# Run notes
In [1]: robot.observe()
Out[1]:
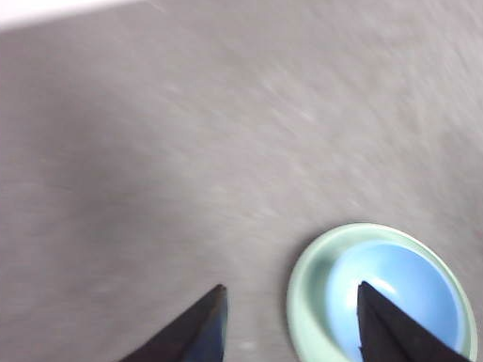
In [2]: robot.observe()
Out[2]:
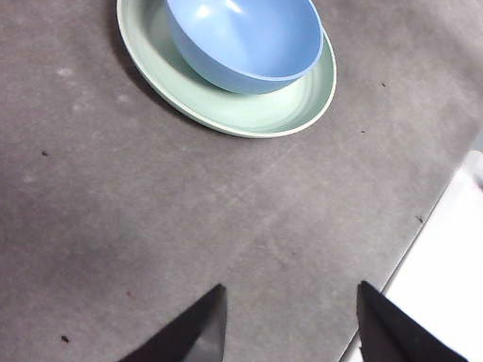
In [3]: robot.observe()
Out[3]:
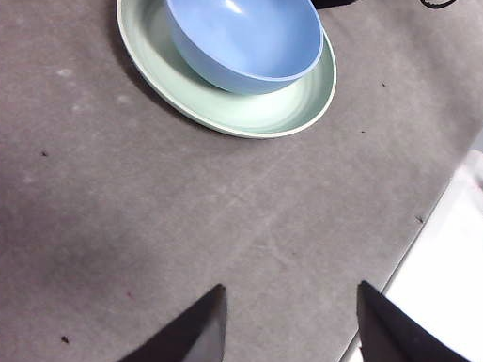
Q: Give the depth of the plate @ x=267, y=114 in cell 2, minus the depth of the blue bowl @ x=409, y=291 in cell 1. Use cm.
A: -7.2
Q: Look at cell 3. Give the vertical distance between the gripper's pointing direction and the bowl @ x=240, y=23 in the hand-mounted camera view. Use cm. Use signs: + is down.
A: -8.0
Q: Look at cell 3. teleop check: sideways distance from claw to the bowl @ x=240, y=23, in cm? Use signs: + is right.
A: -5.2
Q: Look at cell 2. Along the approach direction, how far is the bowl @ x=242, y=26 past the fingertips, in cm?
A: 33.7
